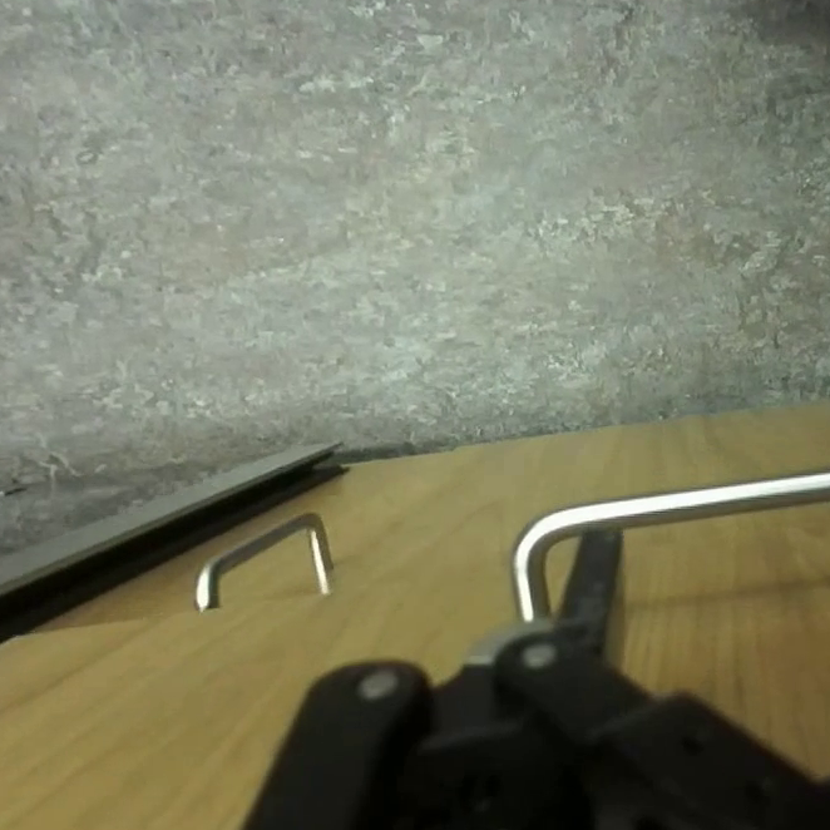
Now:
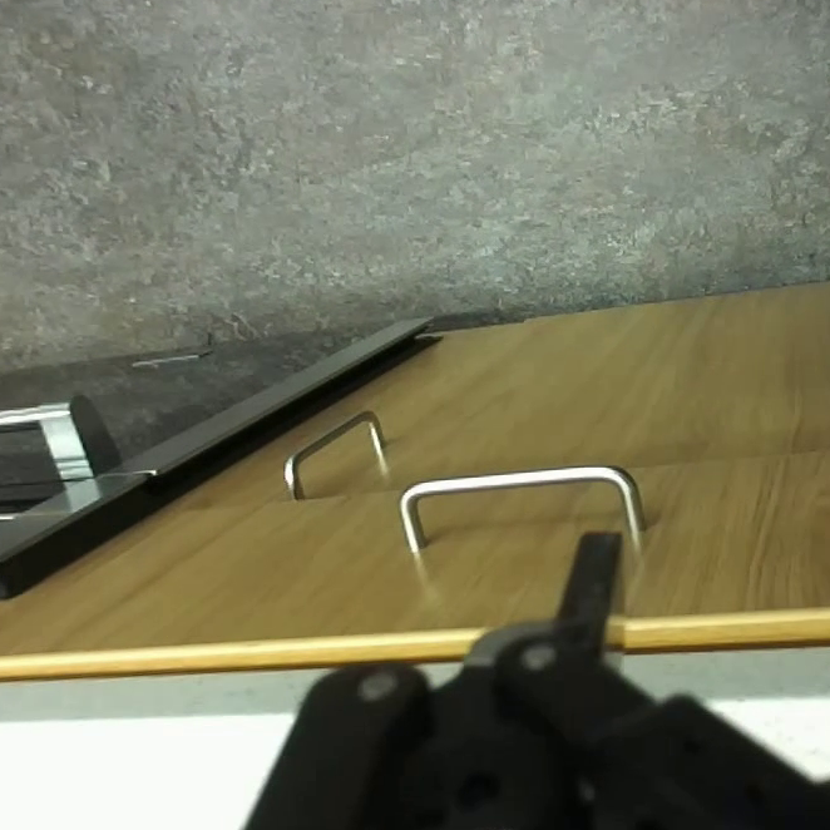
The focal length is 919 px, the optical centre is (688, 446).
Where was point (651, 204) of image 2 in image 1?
[602, 321]
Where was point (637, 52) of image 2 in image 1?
[590, 154]
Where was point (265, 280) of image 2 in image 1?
[101, 410]
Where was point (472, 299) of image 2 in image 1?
[377, 431]
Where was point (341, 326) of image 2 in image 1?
[202, 465]
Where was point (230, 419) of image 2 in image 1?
[73, 541]
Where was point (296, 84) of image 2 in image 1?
[169, 176]
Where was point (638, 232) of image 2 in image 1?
[586, 352]
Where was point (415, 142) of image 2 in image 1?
[317, 246]
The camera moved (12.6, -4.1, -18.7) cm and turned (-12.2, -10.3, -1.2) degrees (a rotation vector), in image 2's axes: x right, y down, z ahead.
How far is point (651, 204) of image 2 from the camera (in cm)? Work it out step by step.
In image 1: (602, 321)
Lens distortion: small
Without the rotation = (602, 321) rotated by (12.2, 10.3, 1.2) degrees = (773, 112)
Disparity in x = 773 - 651 = 122 px
Pixels from centre = 773 - 688 = 85 px
Depth = (focal length · move right - pixels from centre · move ahead) / disparity = (919 · 12.6 - 85 · (-18.7)) / 122 = (11579.4 - (-1589.5)) / 122 = 13168.9 / 122 = 107.9 cm
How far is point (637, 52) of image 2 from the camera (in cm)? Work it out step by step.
In image 1: (590, 154)
Lens distortion: small
Without the rotation = (590, 154) rotated by (12.2, 10.3, 1.2) degrees = (764, -81)
Disparity in y = -81 - 52 = -133 px
Pixels from centre = -81 - 446 = -527 px
Depth = (focal length · move down - pixels from centre · move ahead) / disparity = (919 · (-4.1) - (-527) · (-18.7)) / (-133) = (-3767.9 - 9854.9) / (-133) = -13622.8 / (-133) = 102.4 cm
